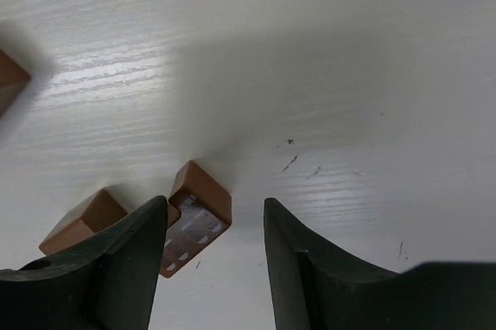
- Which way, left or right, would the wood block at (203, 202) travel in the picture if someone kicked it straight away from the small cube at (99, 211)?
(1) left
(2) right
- (2)
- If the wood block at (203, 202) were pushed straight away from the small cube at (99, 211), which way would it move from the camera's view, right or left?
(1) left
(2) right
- (2)
